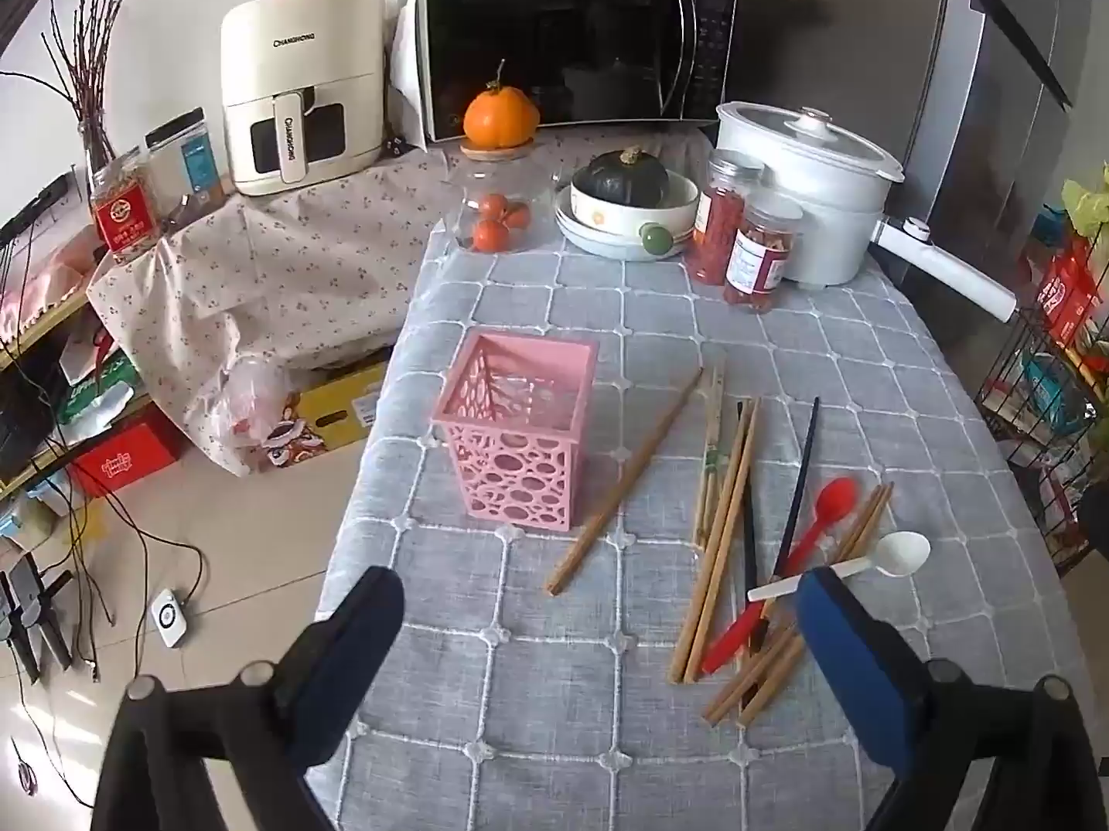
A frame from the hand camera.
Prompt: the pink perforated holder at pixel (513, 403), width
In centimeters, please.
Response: 7.6 centimeters

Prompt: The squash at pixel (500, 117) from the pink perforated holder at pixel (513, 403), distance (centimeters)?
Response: 31.7 centimeters

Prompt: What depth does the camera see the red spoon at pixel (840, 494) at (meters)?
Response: 0.324 meters

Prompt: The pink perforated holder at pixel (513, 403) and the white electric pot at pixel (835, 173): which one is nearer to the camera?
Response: The pink perforated holder

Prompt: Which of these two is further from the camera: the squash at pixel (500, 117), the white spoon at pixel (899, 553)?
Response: The squash

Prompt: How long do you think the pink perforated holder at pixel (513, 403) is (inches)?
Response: 4.6 inches

